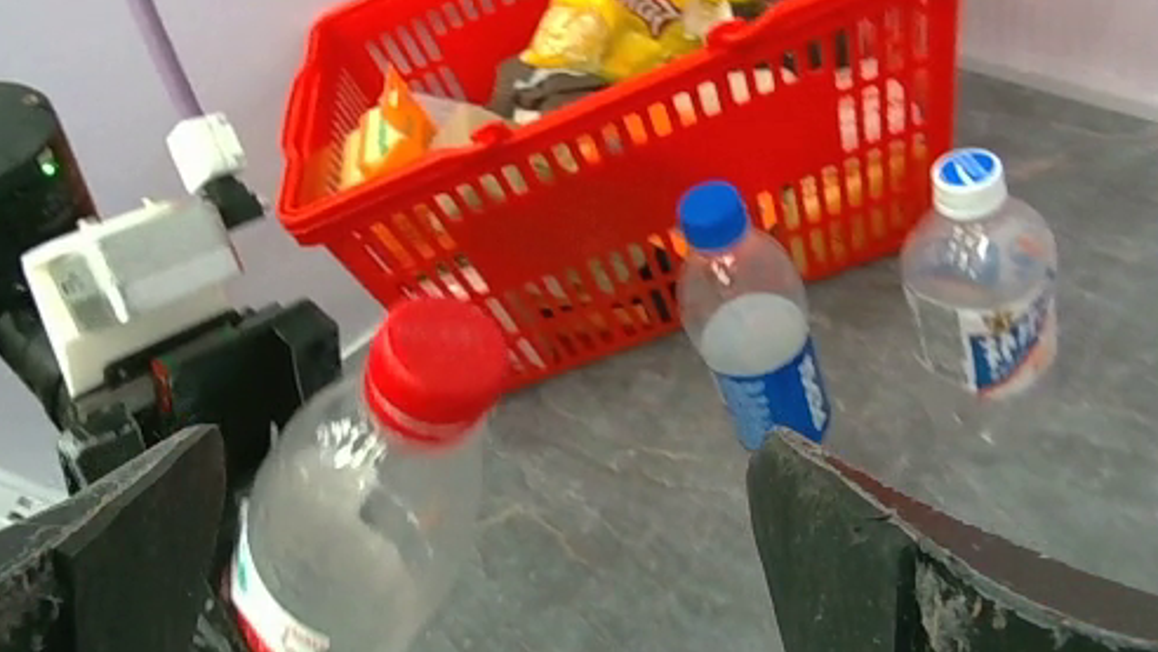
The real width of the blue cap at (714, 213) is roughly 31 mm.
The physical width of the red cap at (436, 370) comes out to 32 mm.
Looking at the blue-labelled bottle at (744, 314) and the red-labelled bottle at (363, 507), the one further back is the blue-labelled bottle.
